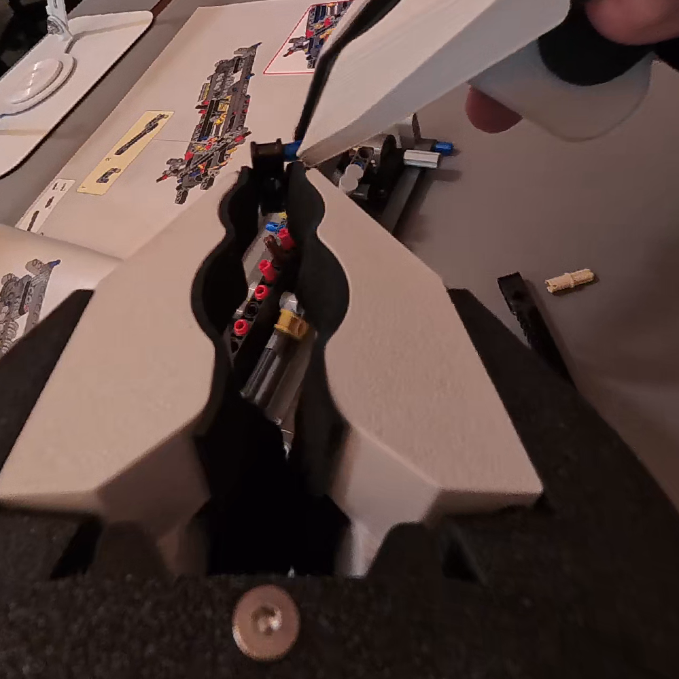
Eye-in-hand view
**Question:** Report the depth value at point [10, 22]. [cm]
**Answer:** About 209.5 centimeters.

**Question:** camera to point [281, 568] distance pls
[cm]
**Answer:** About 19.5 centimeters.

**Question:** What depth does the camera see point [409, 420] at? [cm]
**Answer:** About 7.8 centimeters.

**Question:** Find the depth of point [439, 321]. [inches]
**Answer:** About 3.7 inches.

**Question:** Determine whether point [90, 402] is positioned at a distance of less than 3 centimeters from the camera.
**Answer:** No.

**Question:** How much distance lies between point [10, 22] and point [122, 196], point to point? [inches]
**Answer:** About 101.9 inches.

